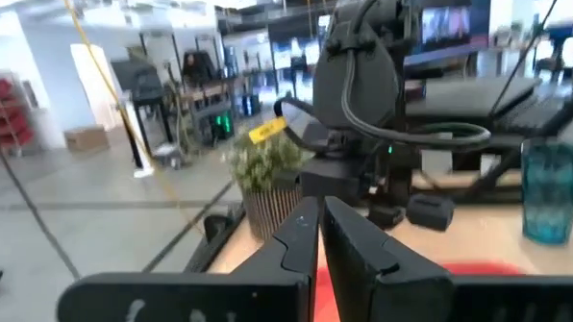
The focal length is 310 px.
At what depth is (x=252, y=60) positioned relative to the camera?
5.819 metres

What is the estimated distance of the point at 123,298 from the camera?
35 mm

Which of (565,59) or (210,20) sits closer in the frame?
(565,59)

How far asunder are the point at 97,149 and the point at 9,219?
8.339 feet

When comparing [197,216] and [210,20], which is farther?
[210,20]

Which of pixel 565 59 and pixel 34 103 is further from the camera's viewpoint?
pixel 34 103

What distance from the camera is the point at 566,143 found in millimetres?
493

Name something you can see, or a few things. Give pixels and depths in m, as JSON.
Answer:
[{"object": "cup", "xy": [554, 191], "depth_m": 0.477}]

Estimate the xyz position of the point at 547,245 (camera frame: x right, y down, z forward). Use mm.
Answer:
(436, 141, 508)

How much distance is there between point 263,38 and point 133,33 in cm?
224.4

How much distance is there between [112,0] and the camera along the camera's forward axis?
5.223 meters

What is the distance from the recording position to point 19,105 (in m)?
5.491

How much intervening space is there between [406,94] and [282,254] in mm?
1095

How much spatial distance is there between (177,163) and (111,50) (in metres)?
2.522

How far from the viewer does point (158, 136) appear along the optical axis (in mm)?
5125

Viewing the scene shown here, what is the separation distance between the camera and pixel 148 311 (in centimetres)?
3.6

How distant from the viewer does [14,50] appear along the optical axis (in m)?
5.292

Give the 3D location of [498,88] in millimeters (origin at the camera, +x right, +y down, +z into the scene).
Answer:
(757, -258, 1092)
